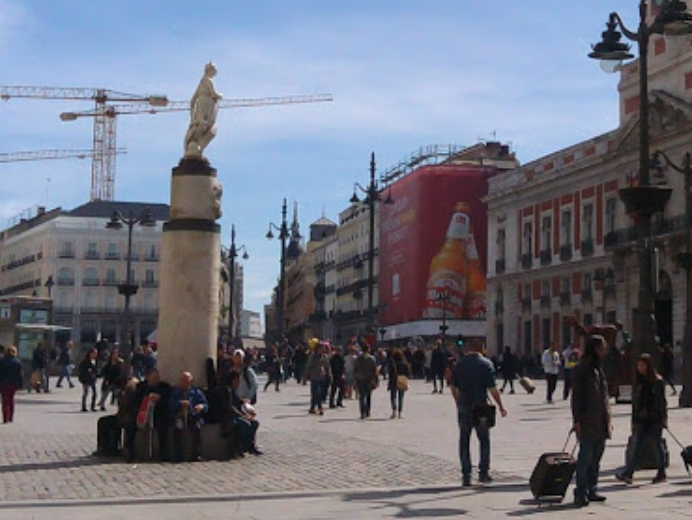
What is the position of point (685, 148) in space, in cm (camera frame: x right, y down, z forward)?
(1456, -477, 5365)

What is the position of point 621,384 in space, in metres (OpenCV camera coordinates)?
(3.46, 1.57, 15.84)

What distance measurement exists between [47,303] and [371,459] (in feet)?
131

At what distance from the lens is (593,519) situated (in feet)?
36.5

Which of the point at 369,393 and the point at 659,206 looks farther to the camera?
the point at 369,393

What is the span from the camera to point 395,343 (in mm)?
75609

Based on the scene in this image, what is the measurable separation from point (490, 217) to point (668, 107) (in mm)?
22531

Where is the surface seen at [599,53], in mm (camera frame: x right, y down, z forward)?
(3859, -3155, 19137)

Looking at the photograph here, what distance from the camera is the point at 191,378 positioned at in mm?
17573

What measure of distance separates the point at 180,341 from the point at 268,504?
582cm

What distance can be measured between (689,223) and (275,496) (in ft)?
86.9

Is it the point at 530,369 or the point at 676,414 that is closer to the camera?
the point at 676,414

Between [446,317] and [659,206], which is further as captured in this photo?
[446,317]

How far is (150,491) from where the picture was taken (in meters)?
13.6

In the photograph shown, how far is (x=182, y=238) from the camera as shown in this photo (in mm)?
18237

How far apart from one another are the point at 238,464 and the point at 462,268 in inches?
2416

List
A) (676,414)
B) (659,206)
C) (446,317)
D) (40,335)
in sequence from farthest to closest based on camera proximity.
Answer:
(446,317) > (40,335) > (676,414) > (659,206)

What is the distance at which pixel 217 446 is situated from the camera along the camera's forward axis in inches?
674

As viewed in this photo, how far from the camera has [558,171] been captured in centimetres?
6643

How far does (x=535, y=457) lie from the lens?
16789mm

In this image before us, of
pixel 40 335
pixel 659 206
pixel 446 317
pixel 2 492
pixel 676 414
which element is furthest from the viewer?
pixel 446 317

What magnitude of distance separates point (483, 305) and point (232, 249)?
1538 cm

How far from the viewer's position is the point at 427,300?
7669cm
